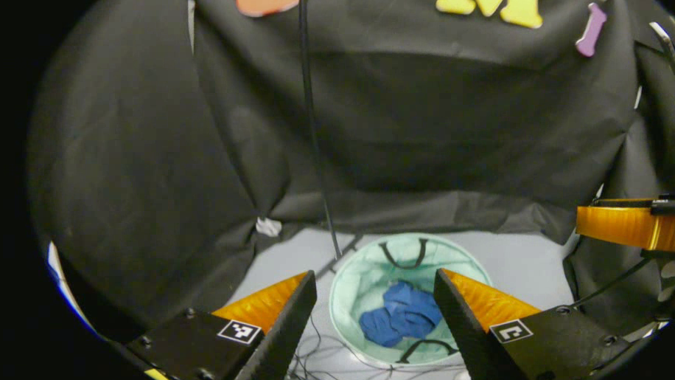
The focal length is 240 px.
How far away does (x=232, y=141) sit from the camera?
2.610ft

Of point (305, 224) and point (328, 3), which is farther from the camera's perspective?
point (305, 224)

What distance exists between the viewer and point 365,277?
22.11 inches

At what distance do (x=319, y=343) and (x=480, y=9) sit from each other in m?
1.283

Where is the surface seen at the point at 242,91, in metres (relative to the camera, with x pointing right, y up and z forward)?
(-0.323, 0.349, 0.667)

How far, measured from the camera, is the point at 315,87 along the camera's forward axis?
63.8 centimetres

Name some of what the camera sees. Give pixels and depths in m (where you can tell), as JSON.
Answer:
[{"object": "thin black pole", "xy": [309, 96]}, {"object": "white clip", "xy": [268, 226], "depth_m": 1.055}]

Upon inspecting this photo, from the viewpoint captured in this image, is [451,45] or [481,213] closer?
[451,45]

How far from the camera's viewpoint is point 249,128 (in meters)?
0.775

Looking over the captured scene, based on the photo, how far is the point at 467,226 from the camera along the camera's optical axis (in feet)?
3.030

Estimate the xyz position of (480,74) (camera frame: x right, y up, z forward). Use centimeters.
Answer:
(38.3, 36.1, 48.9)

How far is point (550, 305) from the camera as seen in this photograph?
0.543 metres

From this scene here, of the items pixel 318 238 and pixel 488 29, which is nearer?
pixel 488 29

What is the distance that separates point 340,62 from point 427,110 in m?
0.301

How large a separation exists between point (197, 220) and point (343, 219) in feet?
2.153

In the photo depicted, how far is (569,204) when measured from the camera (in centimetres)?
63.4

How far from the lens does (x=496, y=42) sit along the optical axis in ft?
1.297

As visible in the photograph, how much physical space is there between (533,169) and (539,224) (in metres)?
0.344
